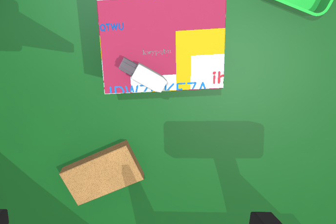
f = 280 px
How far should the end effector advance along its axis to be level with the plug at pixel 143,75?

About 17.8 centimetres.

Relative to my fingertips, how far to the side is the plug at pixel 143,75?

Roughly 1.3 centimetres right for the plug at pixel 143,75.

